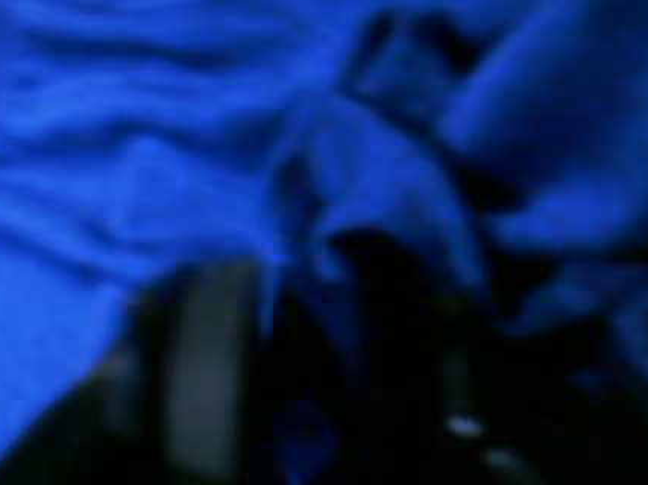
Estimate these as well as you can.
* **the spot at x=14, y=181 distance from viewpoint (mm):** 198
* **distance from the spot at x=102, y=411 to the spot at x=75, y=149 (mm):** 104
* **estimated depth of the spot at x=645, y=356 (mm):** 97
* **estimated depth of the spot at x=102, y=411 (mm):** 88
